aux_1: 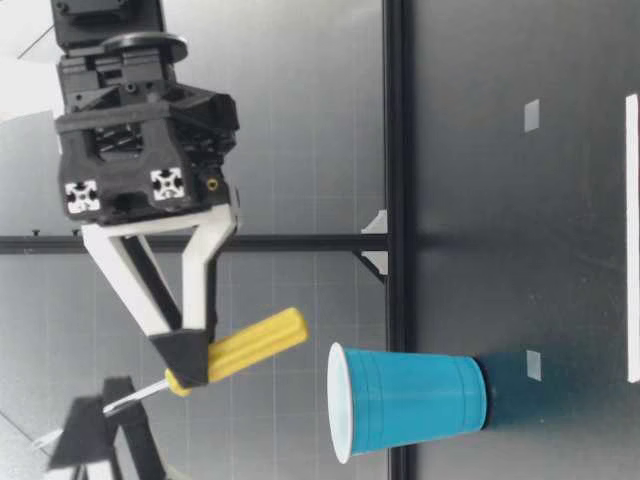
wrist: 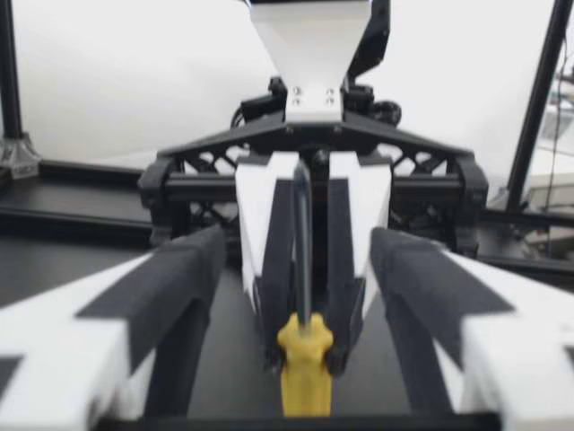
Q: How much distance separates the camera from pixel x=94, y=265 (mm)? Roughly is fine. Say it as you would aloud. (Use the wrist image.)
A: Six hundred eighteen millimetres.
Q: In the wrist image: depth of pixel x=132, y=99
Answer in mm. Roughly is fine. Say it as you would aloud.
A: Eight hundred seventy-nine millimetres.
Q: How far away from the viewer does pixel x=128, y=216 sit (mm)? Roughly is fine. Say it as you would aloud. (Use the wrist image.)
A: Seven hundred thirty millimetres.
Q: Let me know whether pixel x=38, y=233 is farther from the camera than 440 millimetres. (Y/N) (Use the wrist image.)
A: Y.
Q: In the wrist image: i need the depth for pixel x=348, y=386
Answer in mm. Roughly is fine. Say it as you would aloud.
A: Four hundred eighty-six millimetres.
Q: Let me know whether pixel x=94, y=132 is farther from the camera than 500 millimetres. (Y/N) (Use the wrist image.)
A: Y.
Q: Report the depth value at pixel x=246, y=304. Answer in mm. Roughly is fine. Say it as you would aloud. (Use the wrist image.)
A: Five hundred eighty-two millimetres.
